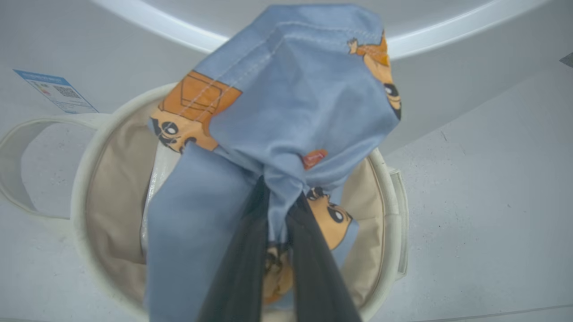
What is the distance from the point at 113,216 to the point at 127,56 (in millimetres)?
170

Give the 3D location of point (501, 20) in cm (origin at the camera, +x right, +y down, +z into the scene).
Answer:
(16.8, -10.7, 15.9)

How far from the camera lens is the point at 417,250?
46.6 centimetres

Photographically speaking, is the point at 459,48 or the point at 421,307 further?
the point at 421,307

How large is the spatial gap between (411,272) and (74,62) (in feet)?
2.13

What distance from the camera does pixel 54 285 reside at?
30.5 centimetres

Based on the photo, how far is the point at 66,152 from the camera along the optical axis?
14.58 inches

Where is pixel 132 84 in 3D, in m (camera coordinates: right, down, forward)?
(-0.191, -0.089, 0.264)

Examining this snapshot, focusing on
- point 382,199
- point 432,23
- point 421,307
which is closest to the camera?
point 432,23

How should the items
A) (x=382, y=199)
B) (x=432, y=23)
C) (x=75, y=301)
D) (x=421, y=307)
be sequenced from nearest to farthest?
(x=432, y=23) < (x=382, y=199) < (x=75, y=301) < (x=421, y=307)

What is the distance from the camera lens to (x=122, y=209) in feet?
0.78

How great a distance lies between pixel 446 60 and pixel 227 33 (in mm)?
205

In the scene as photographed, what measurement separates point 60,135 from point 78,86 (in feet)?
0.57

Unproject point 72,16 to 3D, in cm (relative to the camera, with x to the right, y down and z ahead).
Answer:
(-19.0, -12.4, 17.9)

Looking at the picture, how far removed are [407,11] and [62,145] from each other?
0.55m

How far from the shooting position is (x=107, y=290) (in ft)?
0.57

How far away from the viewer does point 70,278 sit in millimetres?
313

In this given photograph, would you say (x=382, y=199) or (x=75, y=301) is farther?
(x=75, y=301)

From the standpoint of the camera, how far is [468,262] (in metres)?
0.49

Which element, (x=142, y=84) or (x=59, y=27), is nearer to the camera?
(x=59, y=27)

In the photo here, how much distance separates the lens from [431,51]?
0.630ft

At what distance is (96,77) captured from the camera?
25.9 centimetres

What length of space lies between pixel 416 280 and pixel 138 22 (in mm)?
607
